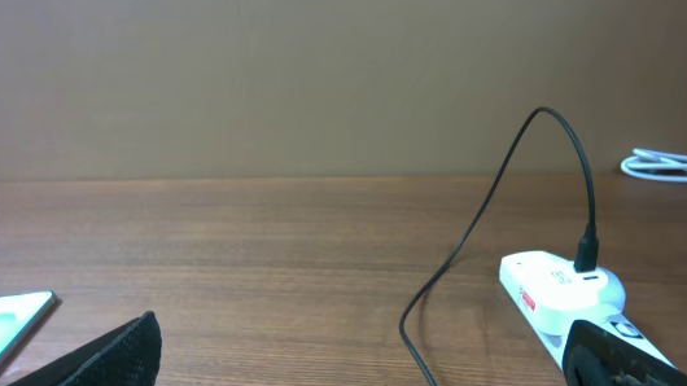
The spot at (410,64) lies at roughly 55.7 cm from the camera.
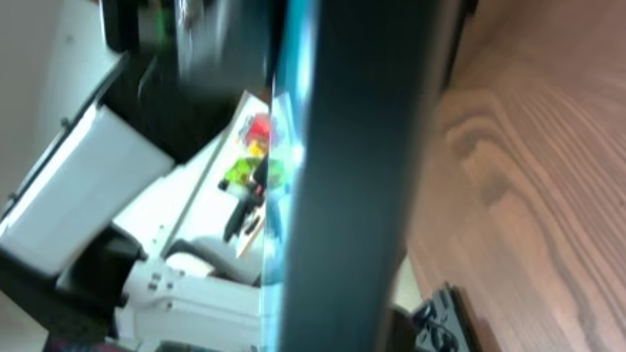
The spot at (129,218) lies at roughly 302.0 cm from the camera.
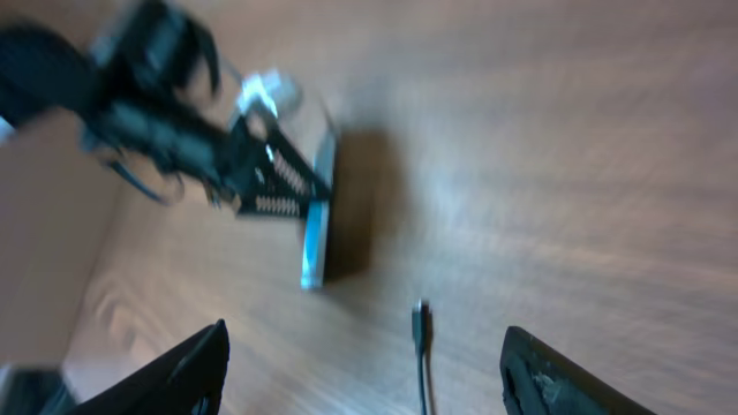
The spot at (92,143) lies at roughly 30.7 cm from the camera.
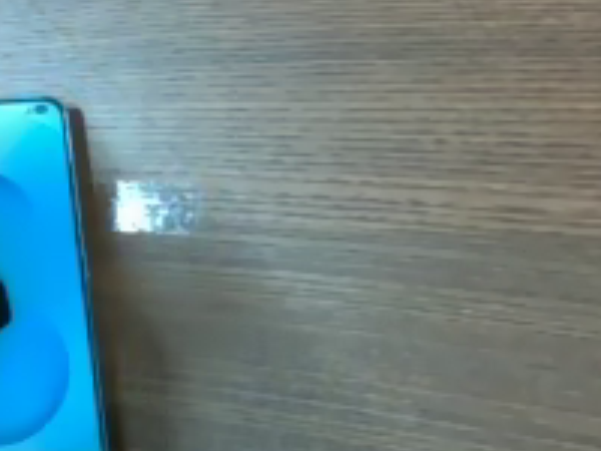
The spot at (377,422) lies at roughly 29.4 cm from the camera.
